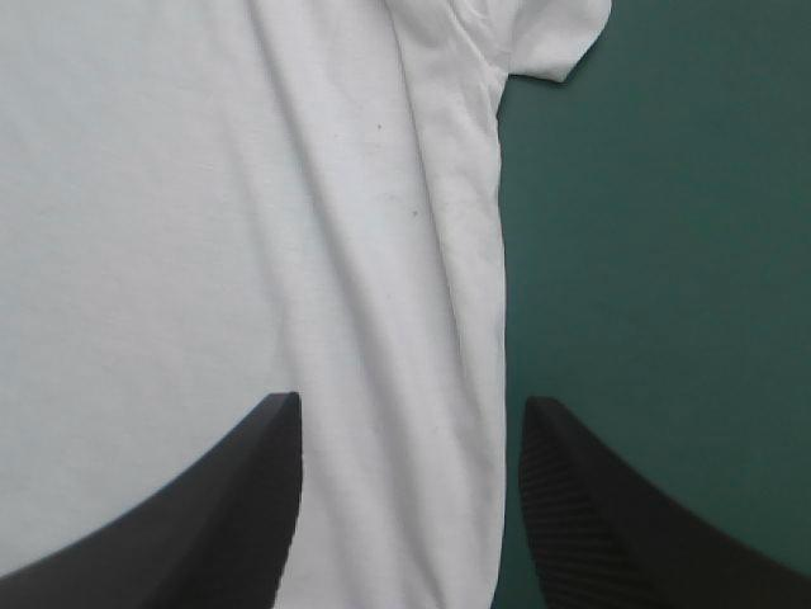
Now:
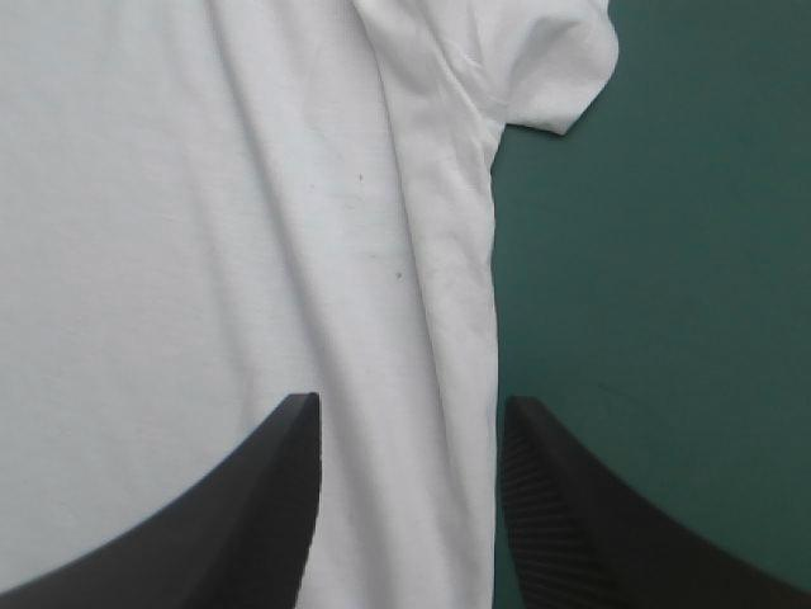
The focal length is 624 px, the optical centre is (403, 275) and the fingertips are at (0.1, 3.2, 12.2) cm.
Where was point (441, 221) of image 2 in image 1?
[452, 160]
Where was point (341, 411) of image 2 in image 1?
[365, 332]
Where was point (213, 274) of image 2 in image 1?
[249, 217]
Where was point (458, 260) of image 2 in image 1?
[467, 195]
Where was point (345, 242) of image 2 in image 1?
[366, 185]
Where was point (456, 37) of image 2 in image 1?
out of view
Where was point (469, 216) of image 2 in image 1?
[478, 154]
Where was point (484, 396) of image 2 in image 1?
[493, 314]
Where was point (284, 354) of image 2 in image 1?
[314, 286]
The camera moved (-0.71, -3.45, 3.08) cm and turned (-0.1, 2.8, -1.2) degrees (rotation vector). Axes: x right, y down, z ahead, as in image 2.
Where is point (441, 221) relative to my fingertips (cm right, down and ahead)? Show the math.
Match in image 1: (452, 160)
Lens distortion: small
Without the rotation = (452, 160) rotated by (0.1, -2.8, 1.2) degrees = (424, 160)
Disparity in y = 160 - 221 = -61 px
Pixels from centre = 160 - 275 = -115 px
Depth = (focal length × move down - pixels from centre × move ahead) / disparity = (624 × (-3.45) - (-115) × 3.08) / (-61) = (-2152.8 - (-354.2)) / (-61) = -1798.6 / (-61) = 29.5 cm
Right of the camera = (x - centre x) × depth / focal length = (441 - 403) × 29.5 / 624 = 1.8 cm
Down from the camera = (y - centre y) × depth / focal length = (221 - 275) × 29.5 / 624 = -2.6 cm
From the fingertips = (right, down, depth) - fingertips = (1.8, -2.6, 29.5) - (0.1, 3.2, 12.2) = (1.7, -5.8, 17.3) cm
Would the fingertips close on that exact spot? no
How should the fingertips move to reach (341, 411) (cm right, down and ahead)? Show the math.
Match in image 1: (365, 332)
Lens distortion: small
Without the rotation = (365, 332) rotated by (0.1, -2.8, 1.2) degrees = (333, 330)
Disparity in y = 330 - 411 = -81 px
Pixels from centre = 330 - 275 = 55 px
Depth = (focal length × move down - pixels from centre × move ahead) / disparity = (624 × (-3.45) - 55 × 3.08) / (-81) = (-2152.8 - 169.4) / (-81) = -2322.2 / (-81) = 28.7 cm
Right of the camera = (x - centre x) × depth / focal length = (341 - 403) × 28.7 / 624 = -2.9 cm
Down from the camera = (y - centre y) × depth / focal length = (411 - 275) × 28.7 / 624 = 6.3 cm
From the fingertips = (right, down, depth) - fingertips = (-2.9, 6.3, 28.7) - (0.1, 3.2, 12.2) = (-3.0, 3.1, 16.5) cm
Would the fingertips close on that exact spot? no
